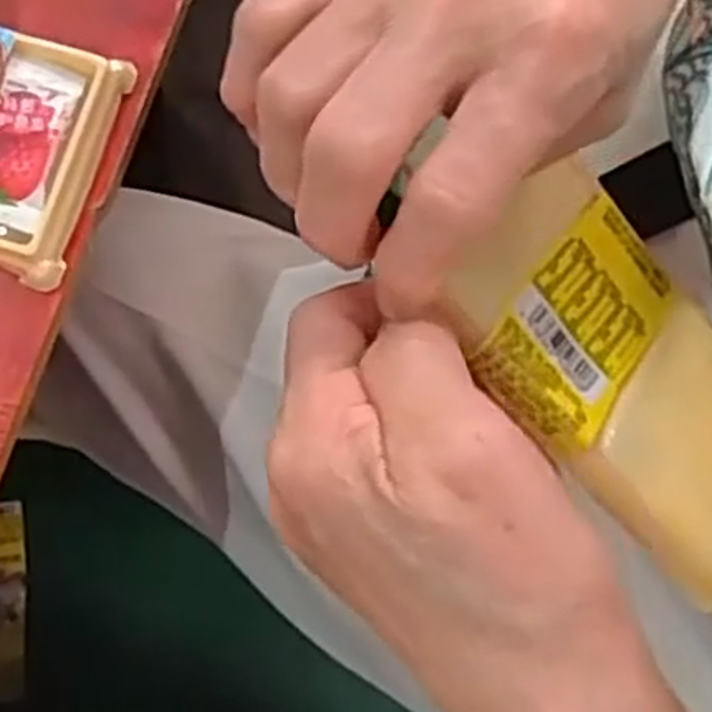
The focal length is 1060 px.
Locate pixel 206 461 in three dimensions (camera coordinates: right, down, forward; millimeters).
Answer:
(-63, 44, 446)

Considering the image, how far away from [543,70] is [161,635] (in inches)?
33.52

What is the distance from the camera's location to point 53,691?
0.928m

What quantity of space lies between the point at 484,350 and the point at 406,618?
7.4 cm

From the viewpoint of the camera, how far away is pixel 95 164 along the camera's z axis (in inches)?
12.62

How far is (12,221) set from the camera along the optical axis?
0.307 m

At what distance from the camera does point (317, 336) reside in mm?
259

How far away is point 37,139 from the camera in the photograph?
30.9 cm

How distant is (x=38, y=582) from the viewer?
967mm

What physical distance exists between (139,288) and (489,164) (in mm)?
252

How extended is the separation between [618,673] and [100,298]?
0.908 feet

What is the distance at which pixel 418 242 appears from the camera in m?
0.234

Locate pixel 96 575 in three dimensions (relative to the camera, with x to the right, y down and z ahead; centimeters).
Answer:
(-24.2, 20.3, 98.7)

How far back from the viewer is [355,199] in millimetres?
229

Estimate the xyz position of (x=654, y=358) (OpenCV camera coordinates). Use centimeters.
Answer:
(7.9, 0.0, 30.1)

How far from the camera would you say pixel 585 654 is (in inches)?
8.98

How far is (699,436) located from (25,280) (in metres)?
0.194
